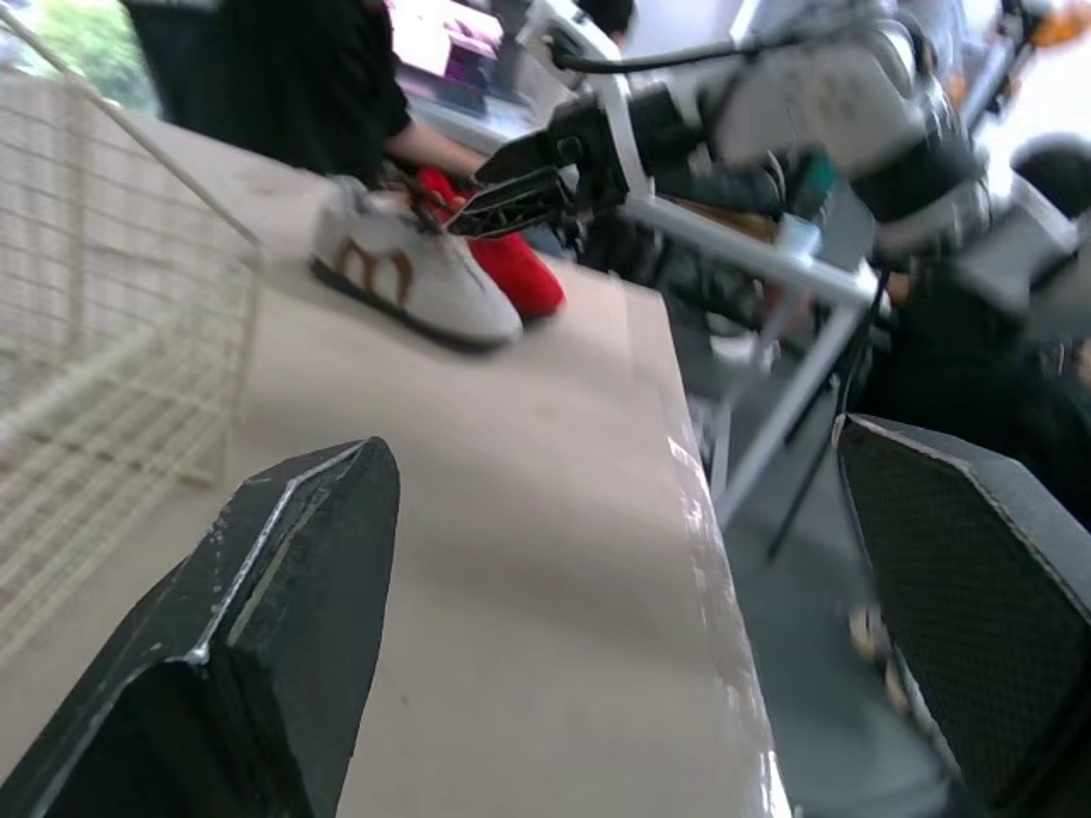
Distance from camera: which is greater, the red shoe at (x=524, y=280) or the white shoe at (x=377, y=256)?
In this photo, of the red shoe at (x=524, y=280) and the white shoe at (x=377, y=256), the more distant one is the red shoe.

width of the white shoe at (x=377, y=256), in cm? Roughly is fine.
Measured across, the white shoe at (x=377, y=256) comes to 6 cm.

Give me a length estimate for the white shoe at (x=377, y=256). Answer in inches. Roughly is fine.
End to end, the white shoe at (x=377, y=256) spans about 6 in.

